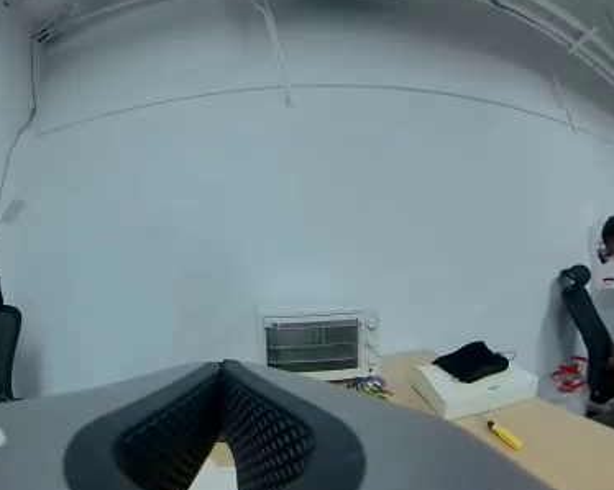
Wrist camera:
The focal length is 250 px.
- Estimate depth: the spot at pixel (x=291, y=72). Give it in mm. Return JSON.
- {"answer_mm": 1207}
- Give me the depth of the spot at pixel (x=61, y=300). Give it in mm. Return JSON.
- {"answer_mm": 841}
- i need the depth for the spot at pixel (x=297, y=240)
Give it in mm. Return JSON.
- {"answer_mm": 1100}
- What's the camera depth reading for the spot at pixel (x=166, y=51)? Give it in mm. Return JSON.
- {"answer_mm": 1102}
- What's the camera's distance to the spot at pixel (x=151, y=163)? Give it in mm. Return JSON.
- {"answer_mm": 1016}
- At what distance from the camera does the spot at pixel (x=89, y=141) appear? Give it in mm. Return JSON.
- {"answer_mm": 959}
